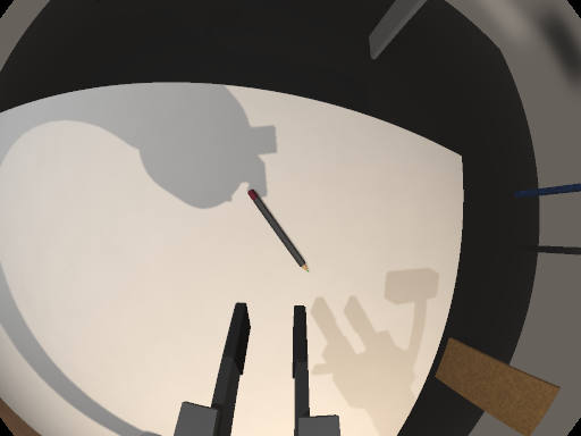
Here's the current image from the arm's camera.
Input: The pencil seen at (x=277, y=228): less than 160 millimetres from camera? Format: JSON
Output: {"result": false}
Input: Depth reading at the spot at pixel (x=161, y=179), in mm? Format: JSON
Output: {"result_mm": 224}
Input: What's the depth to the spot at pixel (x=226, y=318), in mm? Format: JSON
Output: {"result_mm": 233}
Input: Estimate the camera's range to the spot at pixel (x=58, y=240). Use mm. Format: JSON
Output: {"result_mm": 187}
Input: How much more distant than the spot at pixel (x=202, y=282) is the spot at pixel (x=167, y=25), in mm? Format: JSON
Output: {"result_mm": 816}
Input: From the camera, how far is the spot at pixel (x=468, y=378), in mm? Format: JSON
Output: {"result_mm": 1037}
